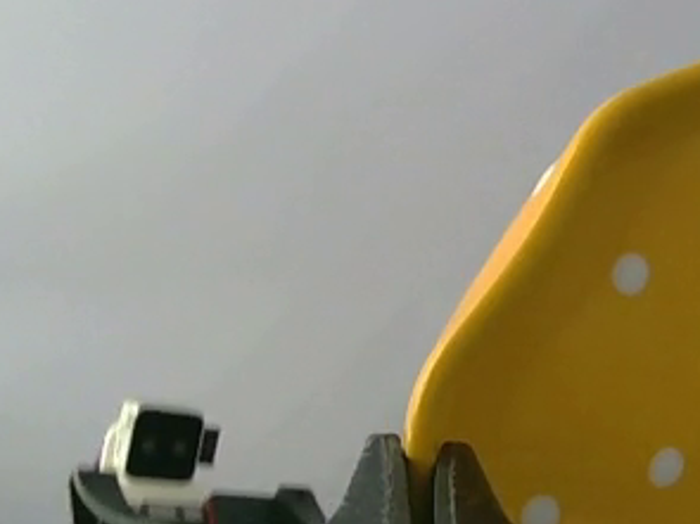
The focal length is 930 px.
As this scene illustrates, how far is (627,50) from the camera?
74.2cm

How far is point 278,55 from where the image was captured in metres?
0.769

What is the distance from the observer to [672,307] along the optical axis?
0.519 feet

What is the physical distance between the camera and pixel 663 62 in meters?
0.742

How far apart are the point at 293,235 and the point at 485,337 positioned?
67.5cm

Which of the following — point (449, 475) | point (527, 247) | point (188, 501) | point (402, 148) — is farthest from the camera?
point (402, 148)

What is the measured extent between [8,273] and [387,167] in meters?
0.347

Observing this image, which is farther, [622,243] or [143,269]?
[143,269]

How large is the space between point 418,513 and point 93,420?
811mm

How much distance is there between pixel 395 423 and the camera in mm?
852

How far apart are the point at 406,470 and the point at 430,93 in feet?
2.196

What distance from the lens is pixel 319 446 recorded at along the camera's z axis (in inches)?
34.03

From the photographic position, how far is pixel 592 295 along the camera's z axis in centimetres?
15.0

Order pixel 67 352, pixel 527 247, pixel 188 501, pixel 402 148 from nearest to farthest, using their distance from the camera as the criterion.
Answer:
1. pixel 527 247
2. pixel 188 501
3. pixel 402 148
4. pixel 67 352

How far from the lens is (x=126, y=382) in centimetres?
86.2

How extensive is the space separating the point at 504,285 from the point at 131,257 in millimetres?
722

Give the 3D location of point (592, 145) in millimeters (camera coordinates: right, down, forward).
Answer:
(37, -18, 140)

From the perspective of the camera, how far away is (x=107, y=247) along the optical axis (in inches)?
32.55

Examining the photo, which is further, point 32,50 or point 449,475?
point 32,50

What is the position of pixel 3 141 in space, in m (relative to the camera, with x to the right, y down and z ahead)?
(-0.287, -0.099, 0.809)

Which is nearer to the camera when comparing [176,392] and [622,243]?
[622,243]

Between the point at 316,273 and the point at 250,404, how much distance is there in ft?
0.463

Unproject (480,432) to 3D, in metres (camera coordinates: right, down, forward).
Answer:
(0.021, 0.027, 0.144)
